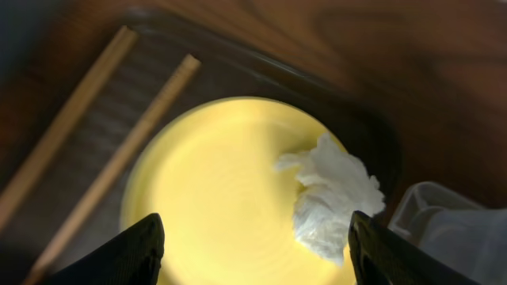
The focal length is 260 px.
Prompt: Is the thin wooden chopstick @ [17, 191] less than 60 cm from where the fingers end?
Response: yep

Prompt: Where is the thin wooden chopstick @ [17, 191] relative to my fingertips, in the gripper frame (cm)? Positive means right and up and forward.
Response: (-22.2, -7.2, 12.6)

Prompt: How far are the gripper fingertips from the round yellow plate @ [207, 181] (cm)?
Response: 14.6

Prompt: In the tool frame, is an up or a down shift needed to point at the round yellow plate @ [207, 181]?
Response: down

